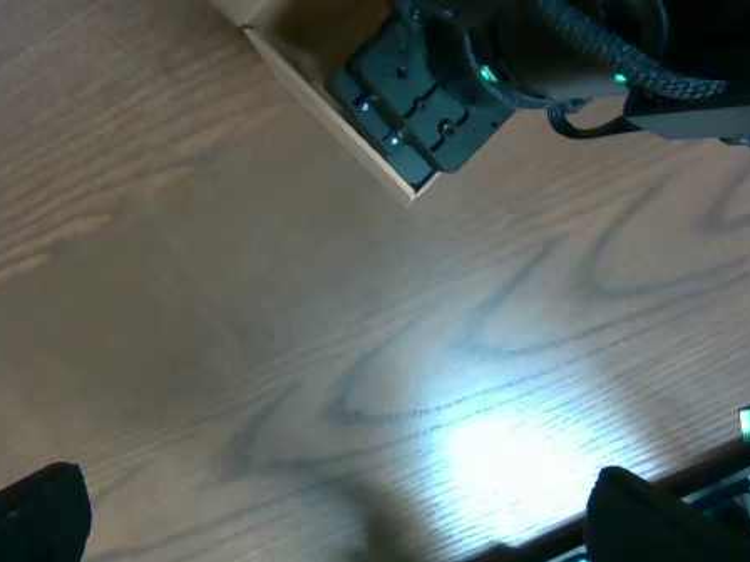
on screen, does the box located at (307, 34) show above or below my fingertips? above
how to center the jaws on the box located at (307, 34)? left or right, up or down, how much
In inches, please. 0.7 inches to the left, 2.9 inches up
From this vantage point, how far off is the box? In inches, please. 15.3 inches
